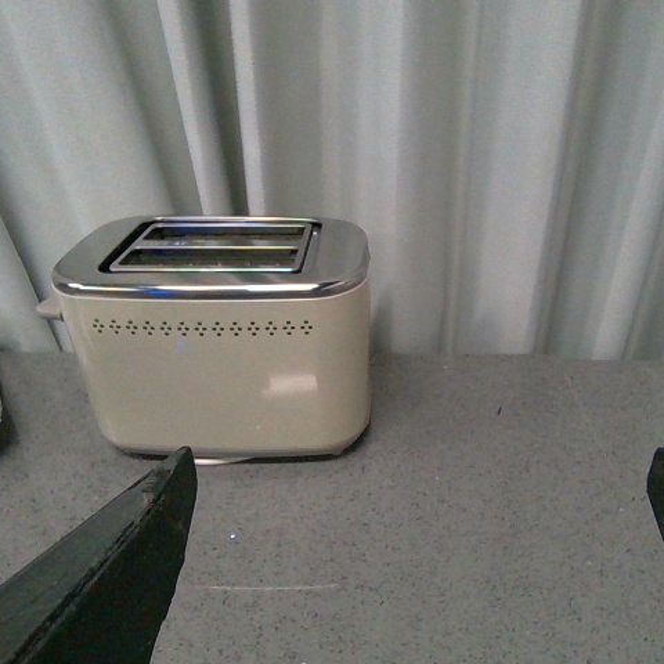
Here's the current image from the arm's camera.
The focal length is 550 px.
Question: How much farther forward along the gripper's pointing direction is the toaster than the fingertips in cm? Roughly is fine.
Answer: 29 cm

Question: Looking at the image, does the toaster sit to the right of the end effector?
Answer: nope

